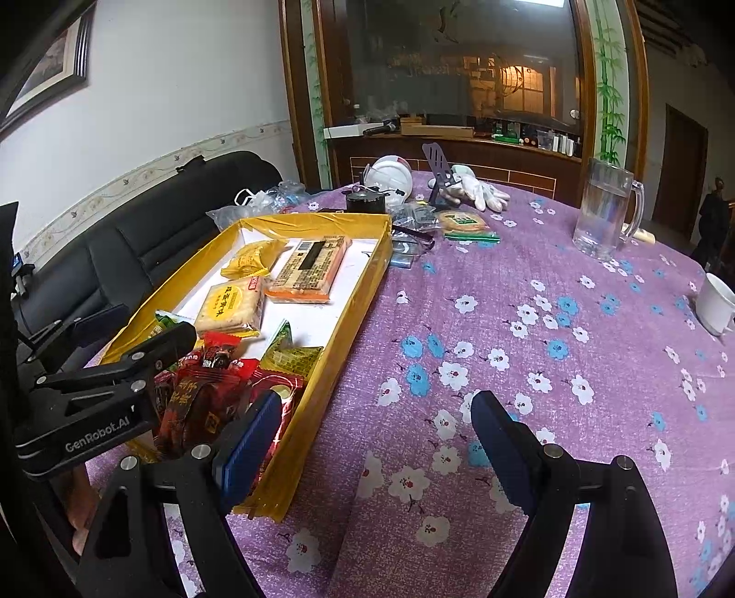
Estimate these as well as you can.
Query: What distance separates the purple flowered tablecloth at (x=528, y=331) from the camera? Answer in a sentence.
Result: The purple flowered tablecloth at (x=528, y=331) has a depth from the camera of 22.5 cm.
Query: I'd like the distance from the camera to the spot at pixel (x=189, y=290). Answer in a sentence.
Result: Looking through the camera, the spot at pixel (x=189, y=290) is about 29.2 cm away.
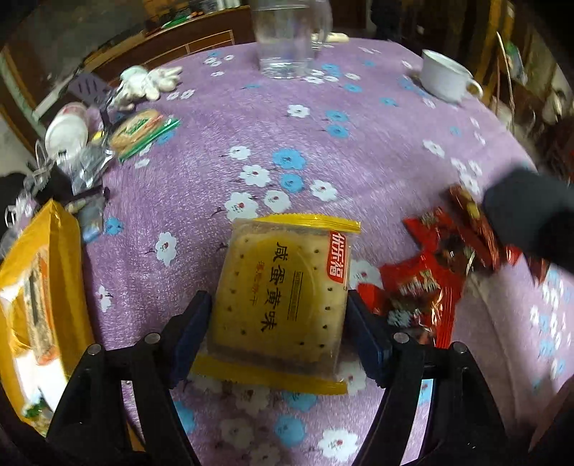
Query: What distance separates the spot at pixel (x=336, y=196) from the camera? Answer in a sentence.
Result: The spot at pixel (x=336, y=196) has a depth from the camera of 15.2 cm.
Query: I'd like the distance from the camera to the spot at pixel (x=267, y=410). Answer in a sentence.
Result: Looking through the camera, the spot at pixel (x=267, y=410) is about 9.4 cm away.
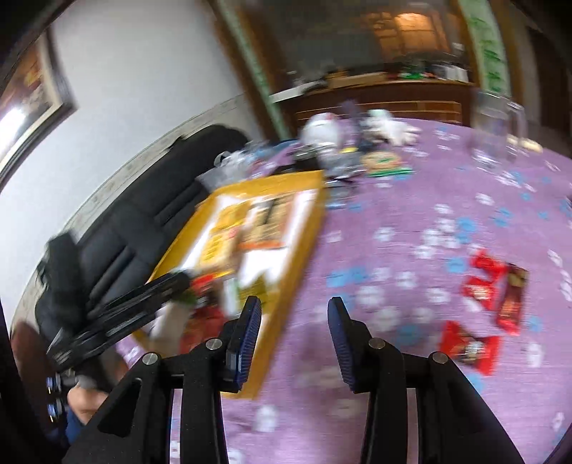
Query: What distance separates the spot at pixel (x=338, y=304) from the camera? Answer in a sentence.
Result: The spot at pixel (x=338, y=304) has a depth from the camera of 10.4 cm.
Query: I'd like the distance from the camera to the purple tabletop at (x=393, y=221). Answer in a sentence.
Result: Looking through the camera, the purple tabletop at (x=393, y=221) is about 26.0 cm away.
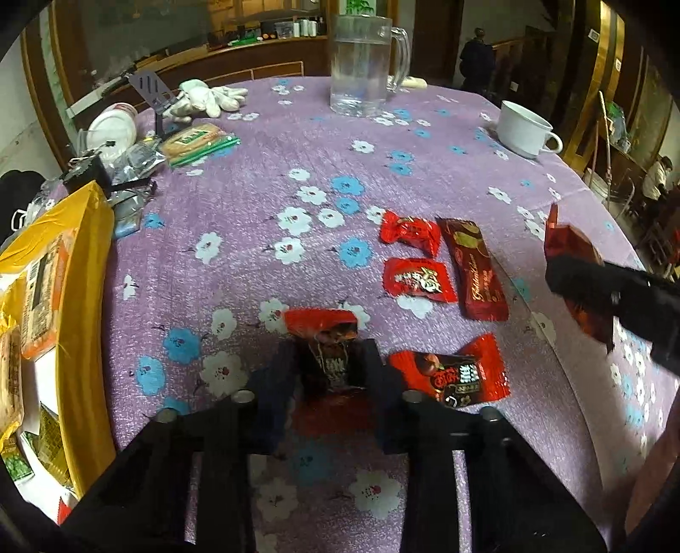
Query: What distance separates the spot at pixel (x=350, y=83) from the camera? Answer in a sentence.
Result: The spot at pixel (x=350, y=83) has a depth from the camera of 26.8 cm.
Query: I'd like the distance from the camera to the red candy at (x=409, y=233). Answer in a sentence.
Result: Looking through the camera, the red candy at (x=409, y=233) is about 15.9 cm away.
